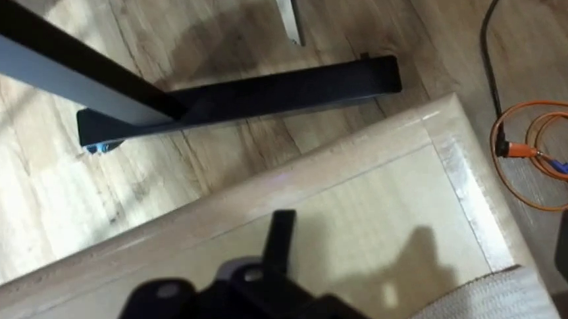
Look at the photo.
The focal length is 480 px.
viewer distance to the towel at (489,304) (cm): 23
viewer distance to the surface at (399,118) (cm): 25
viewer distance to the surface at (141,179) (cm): 111
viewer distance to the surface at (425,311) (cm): 24
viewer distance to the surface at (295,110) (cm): 105
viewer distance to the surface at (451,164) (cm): 24
